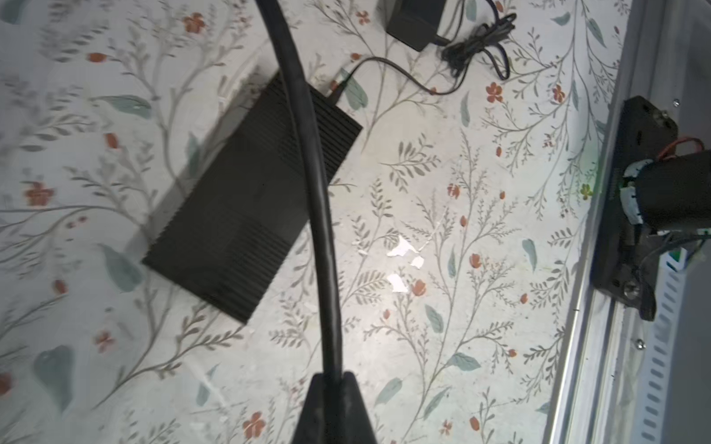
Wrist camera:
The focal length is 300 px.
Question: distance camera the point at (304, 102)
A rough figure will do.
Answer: The point at (304, 102) sits about 79 mm away.

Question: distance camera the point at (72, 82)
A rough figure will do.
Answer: The point at (72, 82) sits about 168 mm away.

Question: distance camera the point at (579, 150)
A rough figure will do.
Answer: The point at (579, 150) sits about 311 mm away.

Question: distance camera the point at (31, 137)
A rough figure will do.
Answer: The point at (31, 137) sits about 158 mm away.

